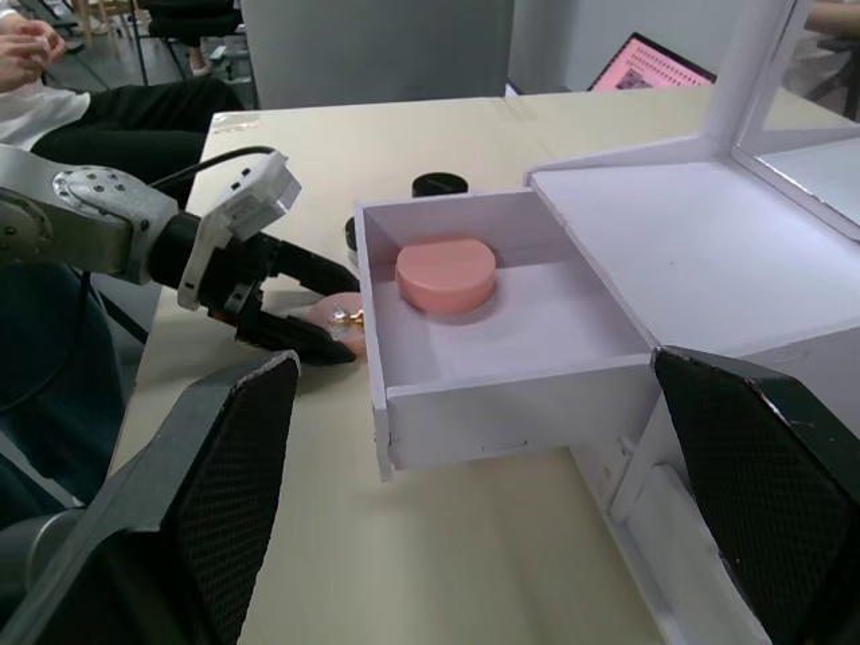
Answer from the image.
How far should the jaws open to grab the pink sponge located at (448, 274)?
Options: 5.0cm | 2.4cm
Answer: 5.0cm
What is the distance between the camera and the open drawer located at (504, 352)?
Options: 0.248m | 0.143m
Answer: 0.248m
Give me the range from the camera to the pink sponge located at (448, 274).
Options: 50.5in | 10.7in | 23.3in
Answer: 10.7in
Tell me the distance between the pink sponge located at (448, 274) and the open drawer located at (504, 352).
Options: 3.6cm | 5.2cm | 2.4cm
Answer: 5.2cm
